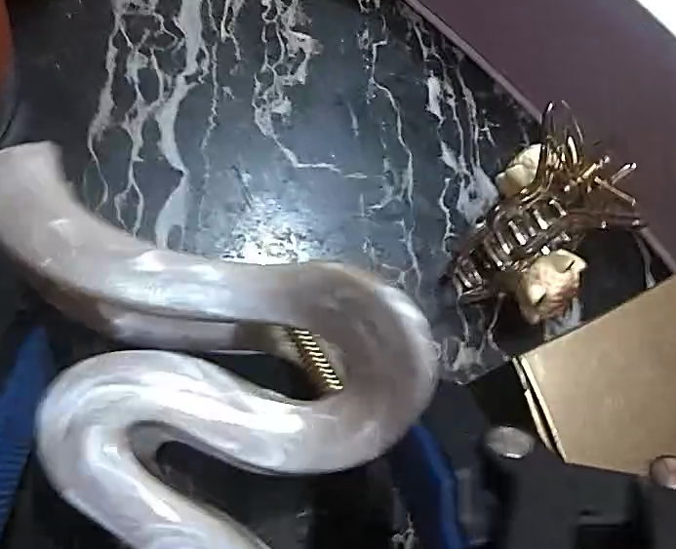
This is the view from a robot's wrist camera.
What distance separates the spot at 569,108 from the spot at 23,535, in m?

I'd say 0.185 metres.

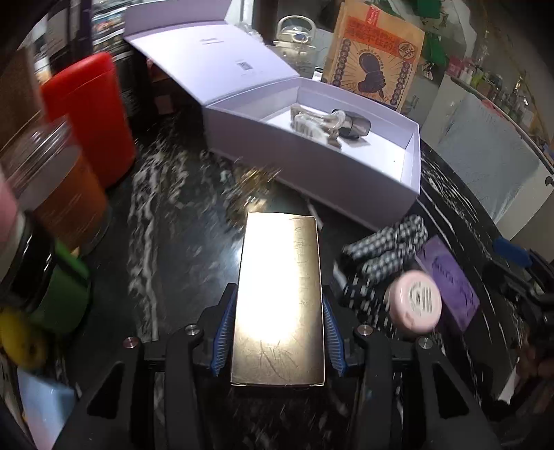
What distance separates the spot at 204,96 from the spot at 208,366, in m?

I'd say 0.238 metres.

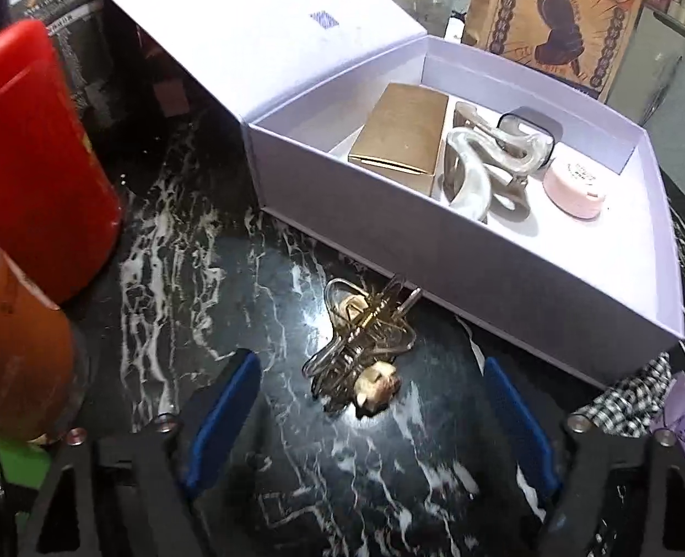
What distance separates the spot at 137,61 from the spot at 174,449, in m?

I'd say 0.289 metres.

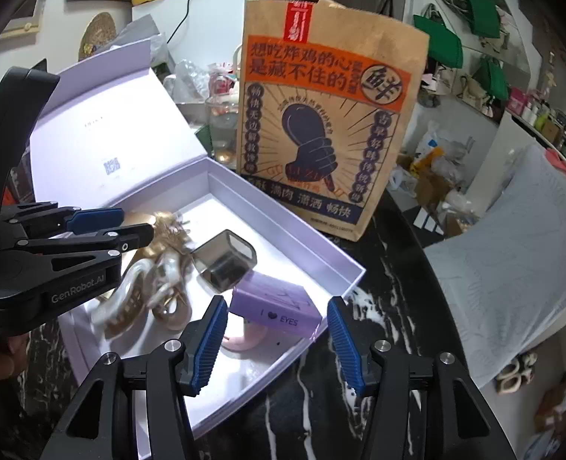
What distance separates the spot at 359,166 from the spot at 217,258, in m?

I'd say 0.148 metres.

